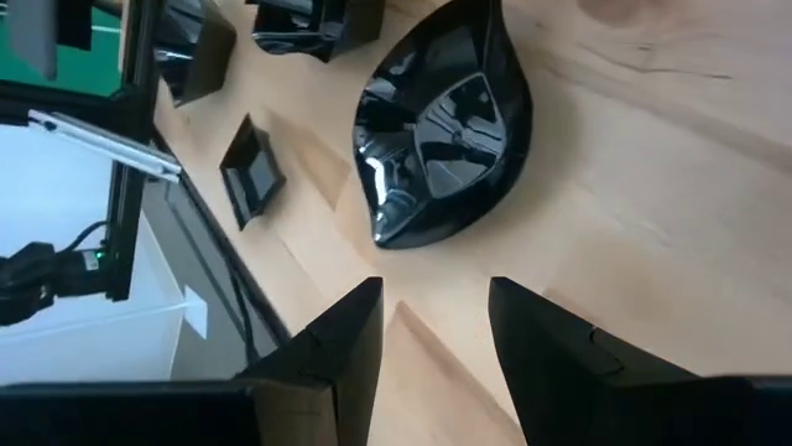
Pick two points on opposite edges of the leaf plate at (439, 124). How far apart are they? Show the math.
Physical size: about 7.8 cm
Edge pixels: (417, 25), (466, 226)
Size in the image = sqrt((466 - 417)^2 + (226 - 25)^2) = 207 px
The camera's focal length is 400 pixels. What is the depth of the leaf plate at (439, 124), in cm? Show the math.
Depth = focal length * physical size / size in the image = 400 * 7.8 / 207 = 15.1 cm
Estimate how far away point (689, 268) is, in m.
0.124
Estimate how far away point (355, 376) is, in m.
0.072
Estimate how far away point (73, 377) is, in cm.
254.0
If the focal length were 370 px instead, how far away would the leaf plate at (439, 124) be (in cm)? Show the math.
Depth = focal length * physical size / size in the image = 370 * 7.8 / 207 = 13.9 cm
